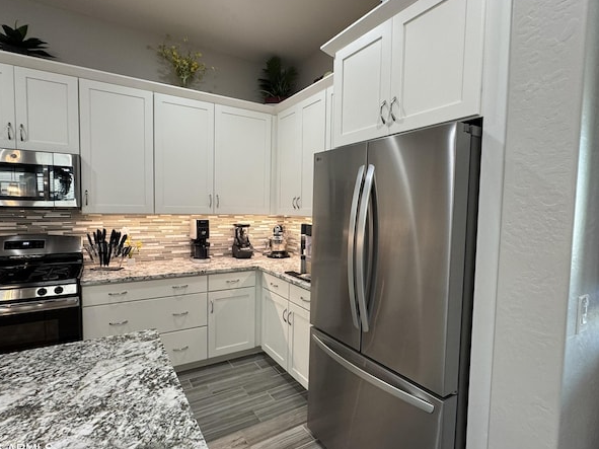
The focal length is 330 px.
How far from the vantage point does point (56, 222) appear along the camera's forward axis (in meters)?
2.69

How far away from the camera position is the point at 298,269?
2.87 m

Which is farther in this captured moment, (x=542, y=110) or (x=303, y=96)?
(x=303, y=96)

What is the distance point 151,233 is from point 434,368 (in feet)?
8.80

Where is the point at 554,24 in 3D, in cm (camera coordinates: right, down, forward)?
(86, -67, 111)

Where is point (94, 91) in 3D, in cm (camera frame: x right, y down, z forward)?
(-160, -104, 254)

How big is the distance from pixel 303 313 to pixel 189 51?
8.98ft

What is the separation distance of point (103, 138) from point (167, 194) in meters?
0.64

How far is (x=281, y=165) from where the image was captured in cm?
329

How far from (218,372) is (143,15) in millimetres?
3113

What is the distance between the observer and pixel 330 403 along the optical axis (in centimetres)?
185

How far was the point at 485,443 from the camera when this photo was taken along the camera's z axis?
1275 mm

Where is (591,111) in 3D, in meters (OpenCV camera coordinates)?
(0.97, -0.37, 1.10)

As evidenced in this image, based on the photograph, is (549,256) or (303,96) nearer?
(549,256)

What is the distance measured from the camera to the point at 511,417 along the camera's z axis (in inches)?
47.1

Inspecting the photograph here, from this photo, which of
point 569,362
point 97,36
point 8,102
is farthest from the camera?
point 97,36

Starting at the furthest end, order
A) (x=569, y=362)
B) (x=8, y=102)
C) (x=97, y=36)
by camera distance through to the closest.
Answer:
(x=97, y=36), (x=8, y=102), (x=569, y=362)

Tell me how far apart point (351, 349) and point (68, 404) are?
1.27 m

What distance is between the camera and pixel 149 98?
9.02ft

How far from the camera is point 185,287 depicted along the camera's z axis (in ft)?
8.83

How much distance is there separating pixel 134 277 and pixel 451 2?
2.54 meters

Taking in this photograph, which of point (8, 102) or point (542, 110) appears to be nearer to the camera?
point (542, 110)

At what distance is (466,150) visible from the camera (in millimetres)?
1255
